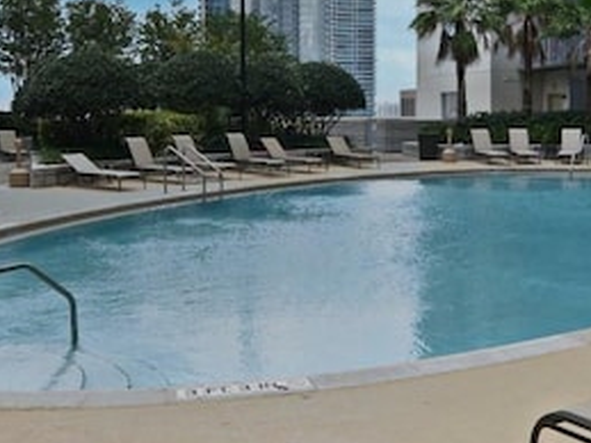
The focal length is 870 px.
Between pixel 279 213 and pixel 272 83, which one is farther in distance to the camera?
pixel 272 83

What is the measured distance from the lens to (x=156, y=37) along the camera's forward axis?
144 ft

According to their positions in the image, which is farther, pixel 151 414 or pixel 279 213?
pixel 279 213

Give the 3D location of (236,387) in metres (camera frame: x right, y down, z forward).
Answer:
(-0.33, 0.93, 5.05)

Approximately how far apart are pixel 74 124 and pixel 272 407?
59.7 feet

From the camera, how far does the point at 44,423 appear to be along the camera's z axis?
179 inches

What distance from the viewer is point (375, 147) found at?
2809cm

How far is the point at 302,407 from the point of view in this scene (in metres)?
4.63

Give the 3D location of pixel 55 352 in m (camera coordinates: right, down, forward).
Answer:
(-1.80, 0.98, 6.84)

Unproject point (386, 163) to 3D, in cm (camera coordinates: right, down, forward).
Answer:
(252, -161, 2358)

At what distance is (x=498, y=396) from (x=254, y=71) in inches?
745

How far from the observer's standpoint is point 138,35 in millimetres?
43859

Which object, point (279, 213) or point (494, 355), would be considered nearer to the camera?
point (494, 355)

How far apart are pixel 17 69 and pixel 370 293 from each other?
3358cm

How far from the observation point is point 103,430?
4405 mm

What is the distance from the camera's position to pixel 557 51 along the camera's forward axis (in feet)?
84.6

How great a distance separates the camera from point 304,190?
704 inches

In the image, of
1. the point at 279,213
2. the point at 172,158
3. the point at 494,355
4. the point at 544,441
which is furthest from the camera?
the point at 172,158

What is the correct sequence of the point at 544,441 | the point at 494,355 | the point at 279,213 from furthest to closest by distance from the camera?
the point at 279,213 → the point at 494,355 → the point at 544,441

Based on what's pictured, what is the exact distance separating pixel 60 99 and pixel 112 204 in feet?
23.0

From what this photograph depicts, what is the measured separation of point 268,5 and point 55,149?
51.3 metres

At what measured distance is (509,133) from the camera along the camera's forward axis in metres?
23.8

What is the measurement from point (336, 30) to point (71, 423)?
7368cm
